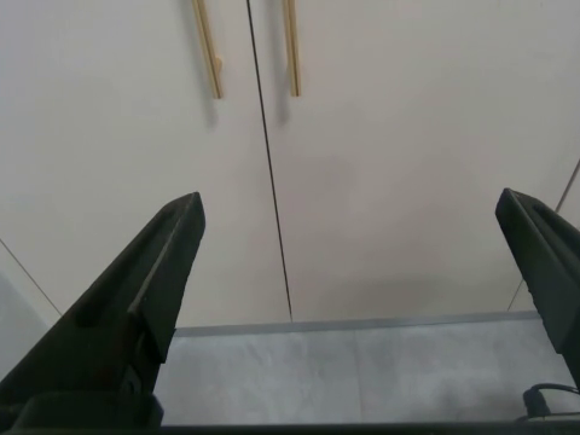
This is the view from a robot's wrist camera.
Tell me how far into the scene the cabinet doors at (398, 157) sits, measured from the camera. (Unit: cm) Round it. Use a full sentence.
In this image, the depth of the cabinet doors at (398, 157) is roughly 45 cm.
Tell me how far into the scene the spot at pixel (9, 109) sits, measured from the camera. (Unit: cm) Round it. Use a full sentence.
In this image, the depth of the spot at pixel (9, 109) is roughly 44 cm.
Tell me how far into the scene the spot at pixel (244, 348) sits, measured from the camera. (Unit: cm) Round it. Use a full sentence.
In this image, the depth of the spot at pixel (244, 348) is roughly 77 cm.
